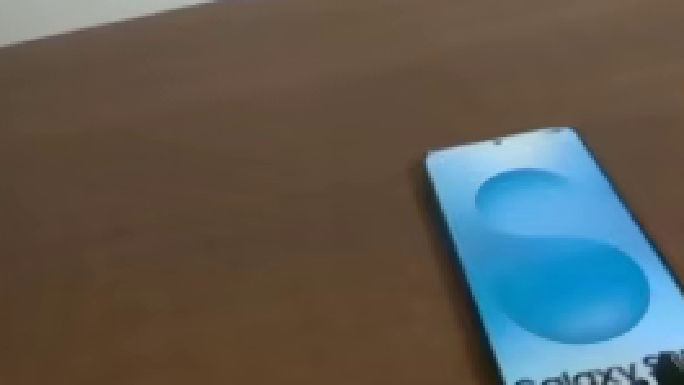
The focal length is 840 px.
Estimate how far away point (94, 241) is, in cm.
40.8
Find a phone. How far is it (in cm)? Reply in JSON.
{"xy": [584, 311], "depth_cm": 30.7}
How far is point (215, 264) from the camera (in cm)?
37.8
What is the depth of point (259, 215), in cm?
40.2
